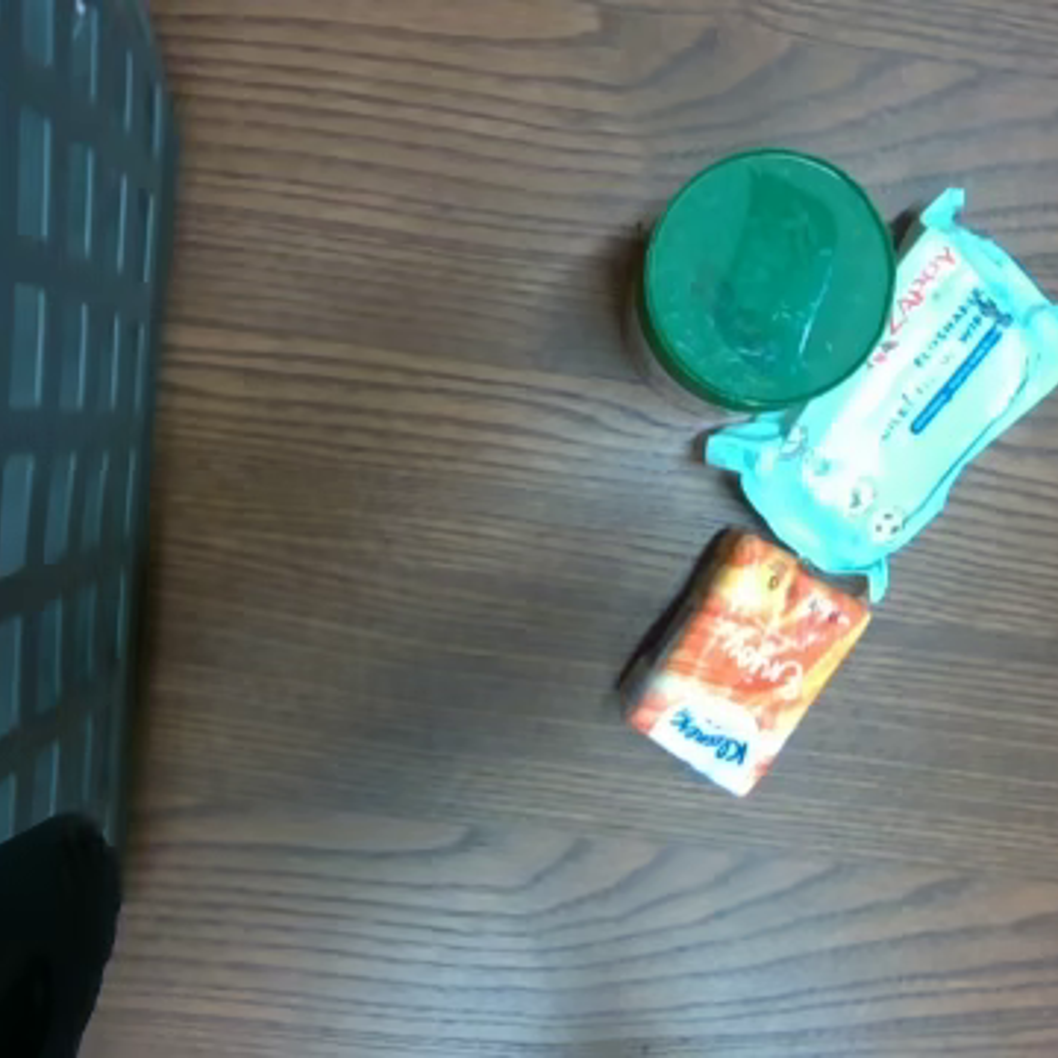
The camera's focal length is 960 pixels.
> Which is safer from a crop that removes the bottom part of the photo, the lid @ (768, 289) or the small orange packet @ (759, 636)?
the lid
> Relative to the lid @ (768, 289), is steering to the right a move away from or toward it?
toward
